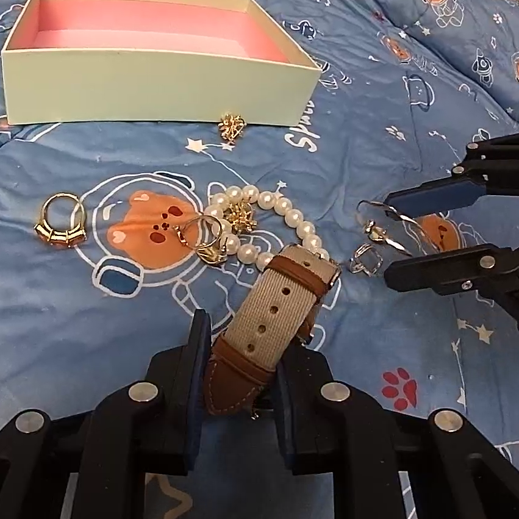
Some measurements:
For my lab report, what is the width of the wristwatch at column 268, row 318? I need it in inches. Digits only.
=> 0.6
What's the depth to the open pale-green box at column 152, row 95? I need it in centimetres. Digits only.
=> 20.9
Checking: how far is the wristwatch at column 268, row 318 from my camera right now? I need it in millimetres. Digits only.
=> 96
